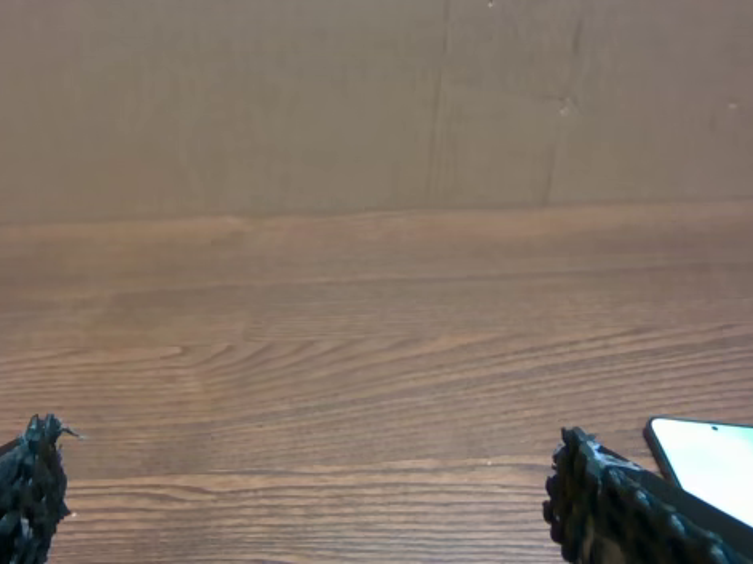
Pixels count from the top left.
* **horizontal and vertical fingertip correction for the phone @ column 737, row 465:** 0.236 m right / 0.148 m down
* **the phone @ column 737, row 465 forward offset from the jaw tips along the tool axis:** 0.140 m
